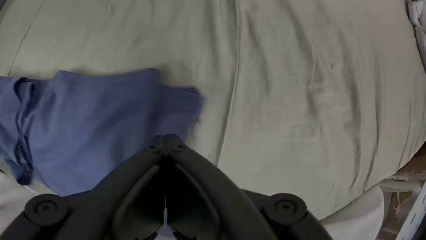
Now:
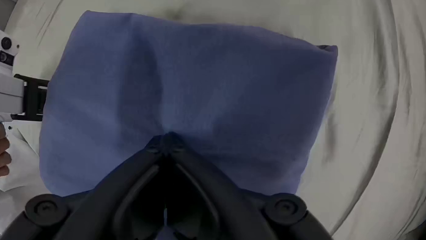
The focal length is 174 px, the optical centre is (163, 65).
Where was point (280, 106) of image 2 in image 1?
[130, 102]
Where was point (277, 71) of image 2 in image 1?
[126, 82]
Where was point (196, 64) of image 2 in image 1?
[87, 88]
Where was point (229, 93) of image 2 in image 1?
[102, 101]
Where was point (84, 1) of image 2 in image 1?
[30, 59]
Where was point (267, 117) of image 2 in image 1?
[123, 110]
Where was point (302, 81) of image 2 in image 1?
[142, 85]
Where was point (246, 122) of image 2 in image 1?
[113, 115]
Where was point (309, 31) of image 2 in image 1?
[151, 53]
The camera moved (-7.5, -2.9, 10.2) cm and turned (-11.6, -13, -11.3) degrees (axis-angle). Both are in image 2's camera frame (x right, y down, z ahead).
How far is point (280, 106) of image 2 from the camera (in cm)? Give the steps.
In image 1: (130, 102)
Lens distortion: too large to triangulate
Depth by eye ≈ 9.7 cm
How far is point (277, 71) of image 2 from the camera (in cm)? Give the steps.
In image 1: (126, 82)
Lens distortion: too large to triangulate
Depth by eye ≈ 10.2 cm
